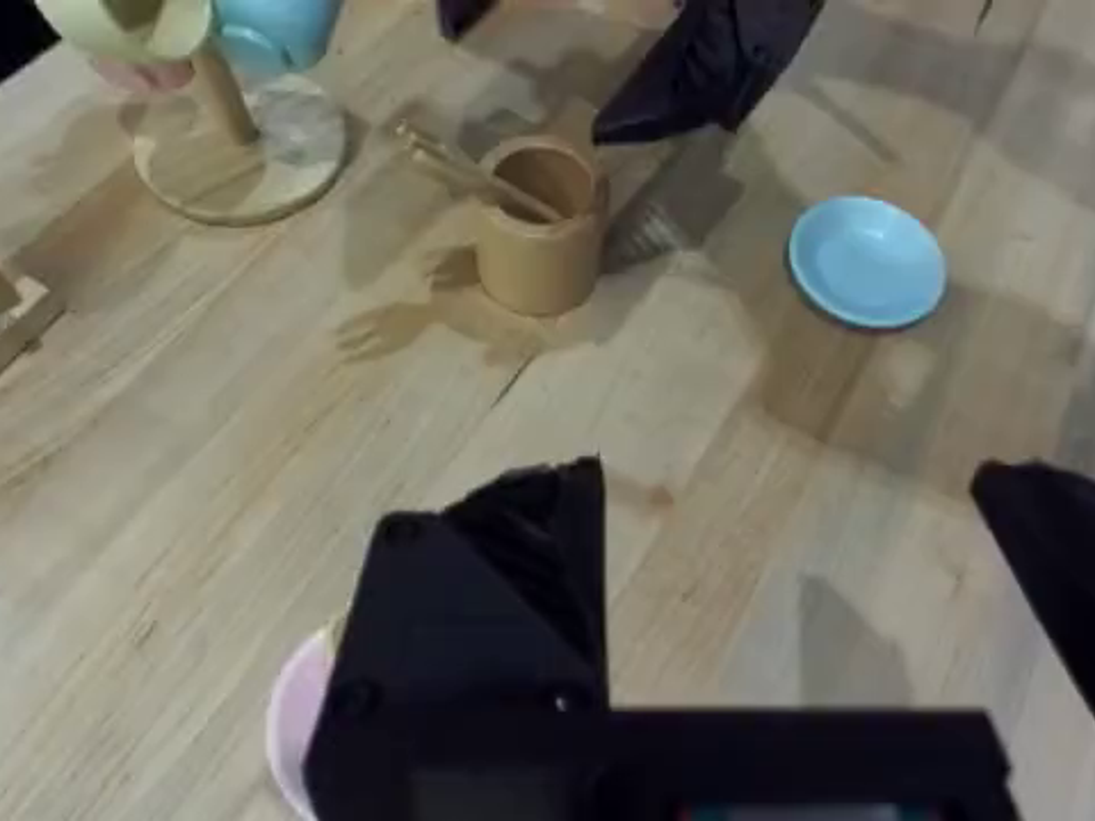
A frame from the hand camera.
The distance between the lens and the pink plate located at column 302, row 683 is 30.0 centimetres.
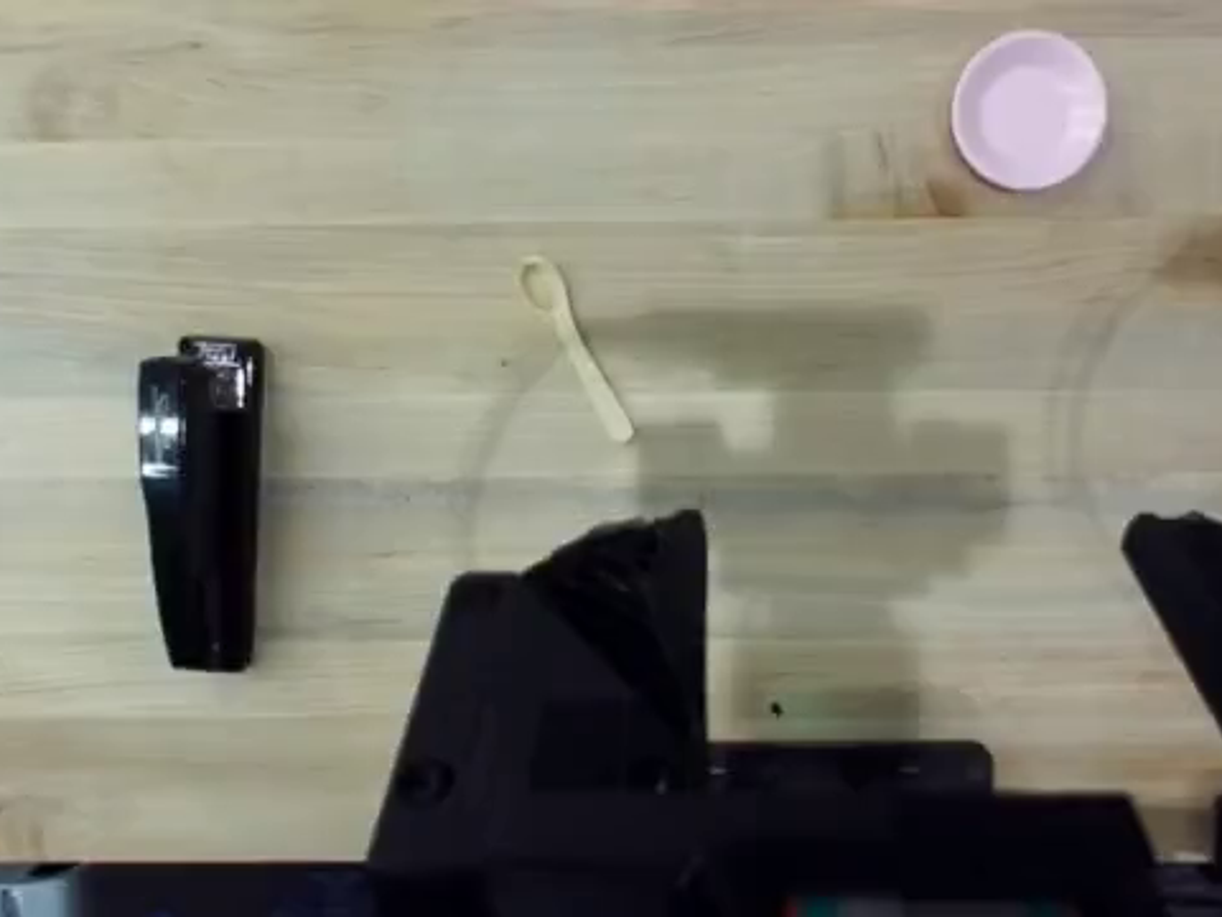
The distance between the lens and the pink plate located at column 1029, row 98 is 48.1 centimetres.
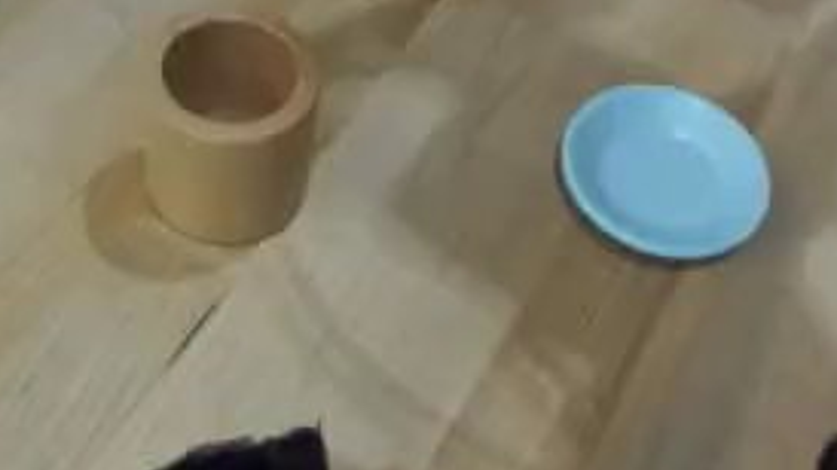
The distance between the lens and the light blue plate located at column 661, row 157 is 42.4 centimetres.
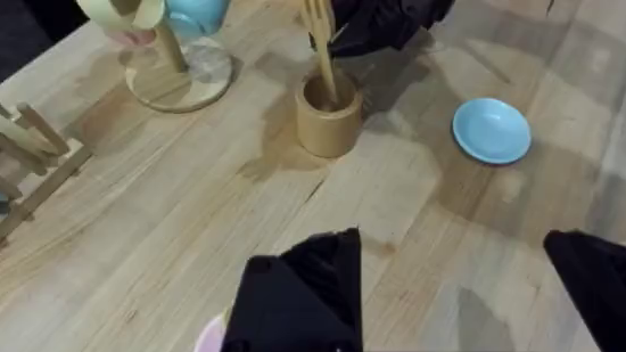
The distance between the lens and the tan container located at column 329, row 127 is 35.1 centimetres.
